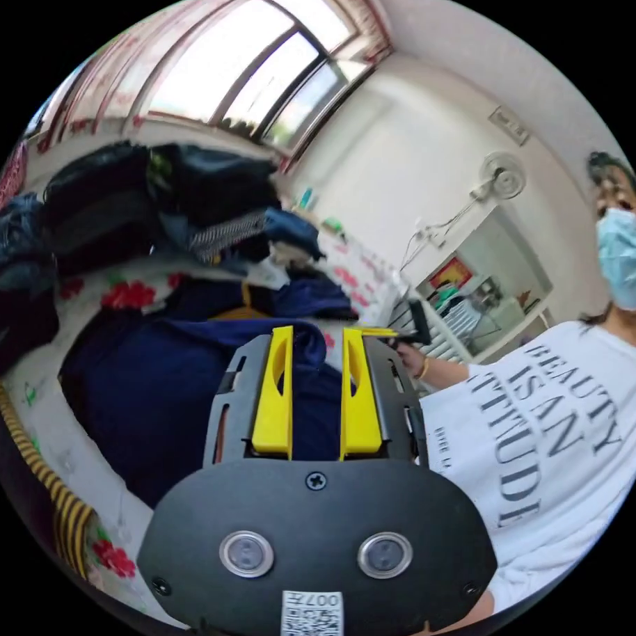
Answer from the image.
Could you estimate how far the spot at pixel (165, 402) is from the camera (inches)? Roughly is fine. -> Roughly 13 in from the viewpoint.
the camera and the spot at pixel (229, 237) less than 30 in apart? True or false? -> True.
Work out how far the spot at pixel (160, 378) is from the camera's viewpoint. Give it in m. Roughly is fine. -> Around 0.34 m.
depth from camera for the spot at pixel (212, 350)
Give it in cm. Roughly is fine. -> I'd say 47 cm.
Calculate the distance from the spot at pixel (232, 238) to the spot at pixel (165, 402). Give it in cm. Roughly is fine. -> They're about 47 cm apart.
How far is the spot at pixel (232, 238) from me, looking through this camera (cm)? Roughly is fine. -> The camera is 53 cm from the spot at pixel (232, 238).
